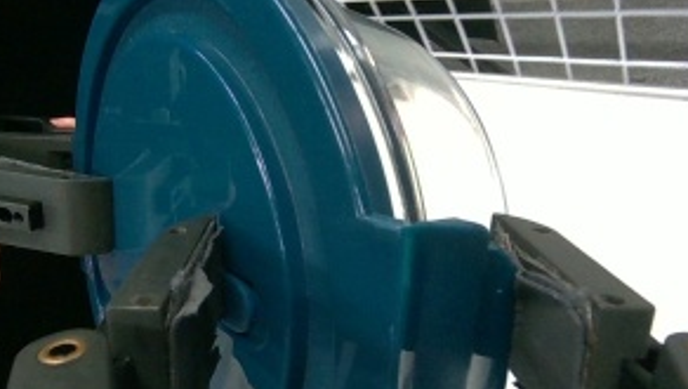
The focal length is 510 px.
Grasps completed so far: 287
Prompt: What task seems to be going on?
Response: Gripping or handling a lidded container

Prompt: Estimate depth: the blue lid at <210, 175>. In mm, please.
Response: 99 millimetres

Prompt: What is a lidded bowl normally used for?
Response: Storing food

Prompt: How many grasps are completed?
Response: 287 grasps

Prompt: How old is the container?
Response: Can't tell from the photo

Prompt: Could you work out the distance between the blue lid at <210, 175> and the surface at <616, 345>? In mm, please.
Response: 73 millimetres

